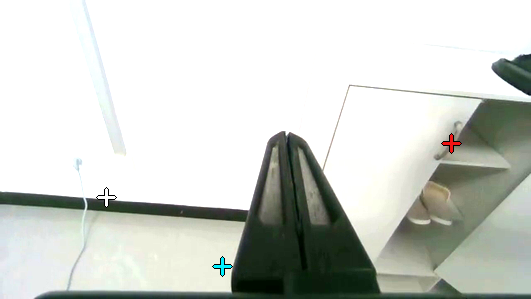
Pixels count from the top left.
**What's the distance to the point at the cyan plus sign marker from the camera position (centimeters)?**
102

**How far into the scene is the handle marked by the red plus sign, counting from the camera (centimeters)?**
56

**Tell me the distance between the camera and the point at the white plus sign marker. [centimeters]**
108

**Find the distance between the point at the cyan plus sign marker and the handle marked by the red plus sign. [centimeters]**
85

